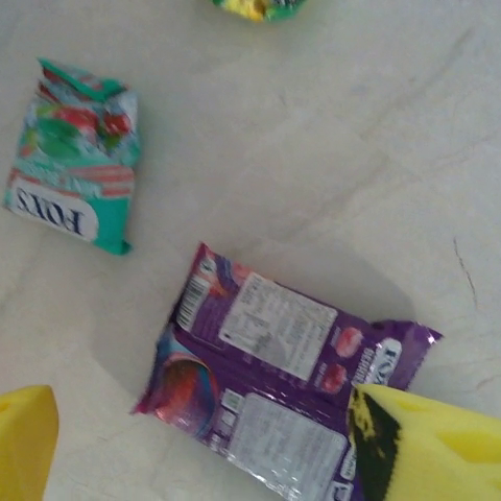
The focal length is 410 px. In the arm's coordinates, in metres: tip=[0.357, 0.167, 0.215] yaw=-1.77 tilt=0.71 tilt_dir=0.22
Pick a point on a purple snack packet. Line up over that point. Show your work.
Purple snack packet: at (259, 362)
Where the gripper would land: (293, 354)
Error right in the image ≈ -0.021 m
Error up in the image ≈ -0.005 m
Image right, in the arm's axes = (cos(yaw), sin(yaw)) = (cos(-1.77), sin(-1.77)) = (-0.198, -0.980)
Image up, in the arm's axes = (-sin(yaw), cos(yaw)) = (0.980, -0.198)
Move = error right × image right + error up × image up = -0.021 × (-0.198, -0.980) + (-0.005) × (0.980, -0.198) = (-0.001, 0.022) m
Goal = tip + move = (0.357, 0.167) + (-0.001, 0.022) = (0.356, 0.189) m
Distance to move = √((-0.001)² + 0.022²) = 0.022 m
Lined up to begin with (within 0.02 m)? 0.022 ≥ 0.02, so no
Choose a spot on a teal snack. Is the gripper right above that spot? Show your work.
Teal snack: at (71, 180)
Where the gripper would land: (293, 354)
Error right in the image ≈ -0.155 m
Error up in the image ≈ 0.127 m
Image right, in the arm's axes = (cos(yaw), sin(yaw)) = (cos(-1.77), sin(-1.77)) = (-0.198, -0.980)
Image up, in the arm's axes = (-sin(yaw), cos(yaw)) = (0.980, -0.198)
Move = error right × image right + error up × image up = -0.155 × (-0.198, -0.980) + 0.127 × (0.980, -0.198) = (0.155, 0.127) m
Goal = tip + move = (0.357, 0.167) + (0.155, 0.127) = (0.512, 0.294) m
Distance to move = √(0.155² + 0.127²) = 0.200 m
Lined up (within 0.02 m)? 0.200 ≥ 0.02, so no
